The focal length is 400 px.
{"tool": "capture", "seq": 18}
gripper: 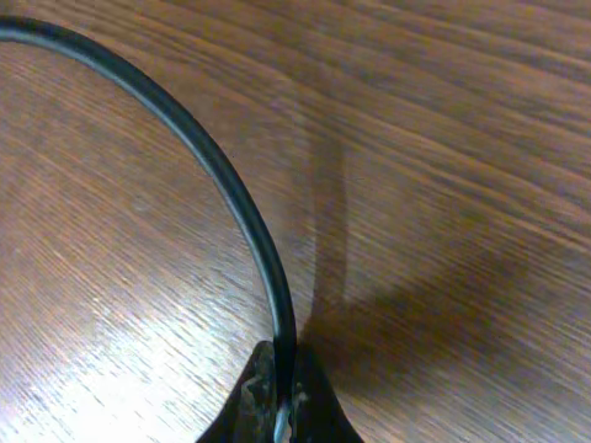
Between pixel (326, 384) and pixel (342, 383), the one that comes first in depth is pixel (326, 384).
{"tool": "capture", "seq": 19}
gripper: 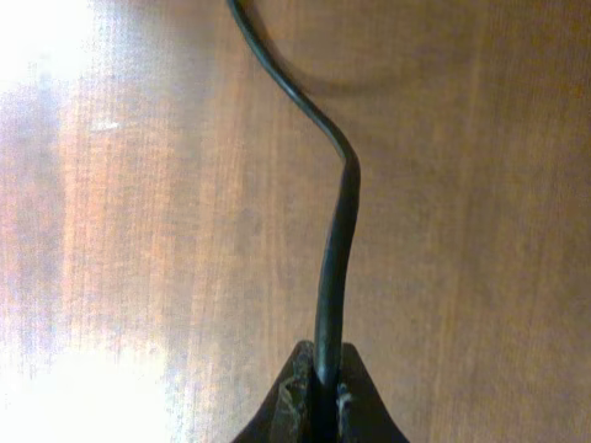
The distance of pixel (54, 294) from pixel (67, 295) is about 0.7 cm.
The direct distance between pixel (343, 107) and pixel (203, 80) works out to 6.7 cm.
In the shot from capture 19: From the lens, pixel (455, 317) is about 18.8 cm away.
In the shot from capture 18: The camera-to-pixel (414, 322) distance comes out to 9.1 cm.
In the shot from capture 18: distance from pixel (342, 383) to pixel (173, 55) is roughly 10.3 cm
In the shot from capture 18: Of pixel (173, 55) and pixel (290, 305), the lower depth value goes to pixel (290, 305).
